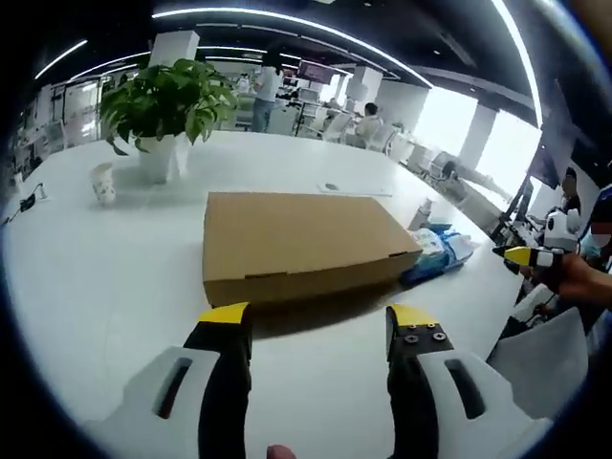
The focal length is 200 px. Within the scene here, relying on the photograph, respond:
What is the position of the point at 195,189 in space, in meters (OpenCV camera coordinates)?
(-0.281, -0.076, 0.415)

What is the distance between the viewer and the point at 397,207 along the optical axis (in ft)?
2.011

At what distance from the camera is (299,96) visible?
3.007 meters

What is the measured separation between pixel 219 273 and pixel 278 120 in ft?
10.407

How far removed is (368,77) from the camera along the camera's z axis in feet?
17.102

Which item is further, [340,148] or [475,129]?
[475,129]

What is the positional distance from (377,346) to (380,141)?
3.507 metres

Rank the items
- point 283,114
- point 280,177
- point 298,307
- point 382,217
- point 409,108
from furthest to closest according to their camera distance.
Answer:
point 409,108, point 283,114, point 280,177, point 382,217, point 298,307

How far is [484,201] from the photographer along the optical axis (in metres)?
1.664

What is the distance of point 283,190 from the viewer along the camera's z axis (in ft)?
1.664

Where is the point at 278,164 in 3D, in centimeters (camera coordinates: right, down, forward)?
(-11.8, -18.8, 64.3)

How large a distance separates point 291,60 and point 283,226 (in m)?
7.080

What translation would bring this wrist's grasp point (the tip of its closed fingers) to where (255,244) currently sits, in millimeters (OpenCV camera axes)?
(-60, -27, 85)

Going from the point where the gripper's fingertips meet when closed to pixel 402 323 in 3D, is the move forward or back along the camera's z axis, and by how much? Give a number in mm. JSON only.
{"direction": "back", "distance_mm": 38}

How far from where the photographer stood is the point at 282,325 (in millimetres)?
228

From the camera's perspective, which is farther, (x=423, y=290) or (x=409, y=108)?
(x=409, y=108)

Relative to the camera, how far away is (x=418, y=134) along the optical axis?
190.05 inches

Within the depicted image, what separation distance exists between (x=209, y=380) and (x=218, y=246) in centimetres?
16.2

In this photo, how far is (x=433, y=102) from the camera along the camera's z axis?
4295 mm

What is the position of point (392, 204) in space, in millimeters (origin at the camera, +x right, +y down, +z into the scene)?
(251, -58, 619)

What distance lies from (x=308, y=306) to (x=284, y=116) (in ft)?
10.384

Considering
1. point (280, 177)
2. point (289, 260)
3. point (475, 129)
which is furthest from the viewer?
point (475, 129)

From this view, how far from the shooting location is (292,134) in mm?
3150

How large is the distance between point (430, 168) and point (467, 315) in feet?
14.144

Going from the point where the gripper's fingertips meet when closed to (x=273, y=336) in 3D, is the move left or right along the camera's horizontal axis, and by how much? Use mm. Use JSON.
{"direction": "left", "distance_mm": 48}

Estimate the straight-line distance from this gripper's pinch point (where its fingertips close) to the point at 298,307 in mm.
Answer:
148

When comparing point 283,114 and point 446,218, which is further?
point 283,114
